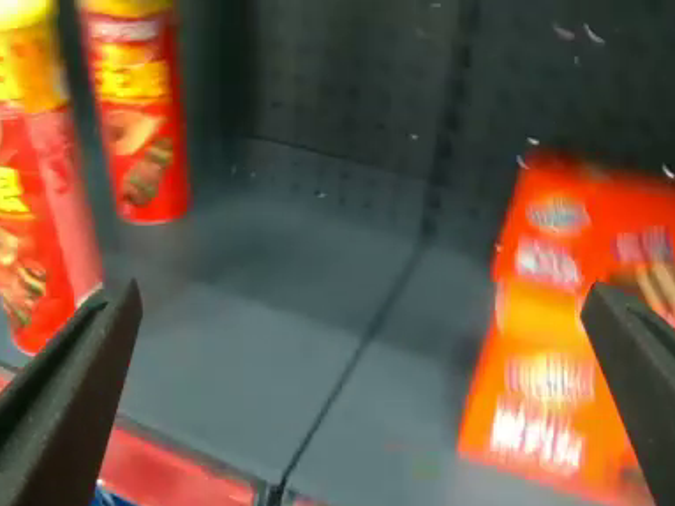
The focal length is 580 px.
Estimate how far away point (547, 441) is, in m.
0.320
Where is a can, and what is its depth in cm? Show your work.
Position in the image: (148, 191)
Endpoints: (99, 113), (178, 107)
Size in the image = sqrt((178 - 99)**2 + (113 - 107)**2) = 79 px
Physical size ~ 6.4 cm
Depth = focal length * physical size / size in the image = 580 * 6.4 / 79 = 47.0 cm
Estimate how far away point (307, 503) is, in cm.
31.9
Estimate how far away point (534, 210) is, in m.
0.436
